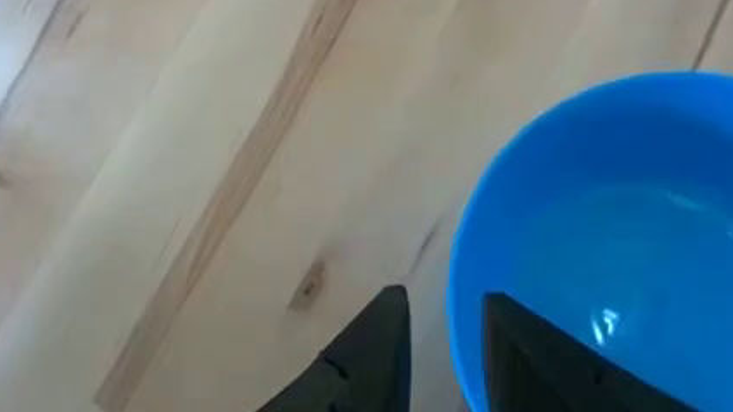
When you look at this picture and think about how far things are from the camera, which would you say is nearer, pixel (73, 293) or pixel (540, 160)?
Pixel (540, 160).
Distance of pixel (640, 149) from the lens (cm)? A rough figure will do.
Around 16 cm.
So how far away from us is pixel (358, 2) in this picture (cm)? A rough figure will do.
Around 21 cm.
